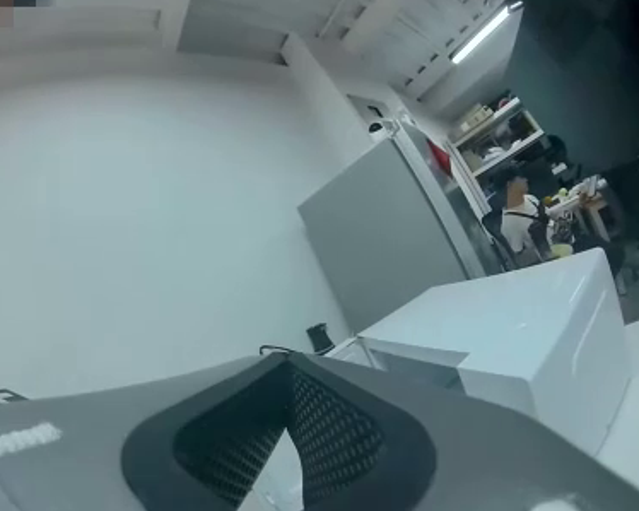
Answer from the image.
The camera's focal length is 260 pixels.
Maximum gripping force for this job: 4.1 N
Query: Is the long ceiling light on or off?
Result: The long ceiling light is on.
Query: Work out how far point (450, 23) is from the camera's viewpoint. Use meters. Format: JSON
Result: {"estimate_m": 2.17}
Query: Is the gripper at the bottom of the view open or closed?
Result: It looks closed at the tips.
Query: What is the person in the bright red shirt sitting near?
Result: The shirt is white, not red; they're near a cluttered table.
Query: Depth check: which is nearer the camera, the spot at (516, 332) or point (486, 53)? Format: JSON
Result: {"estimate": "spot at (516, 332)"}
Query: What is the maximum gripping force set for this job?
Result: 4.1 N
Query: Note to self: check how much farther point (409, 26) is from the camera than point (178, 125). Use meters. Format: JSON
Result: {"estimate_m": 1.02}
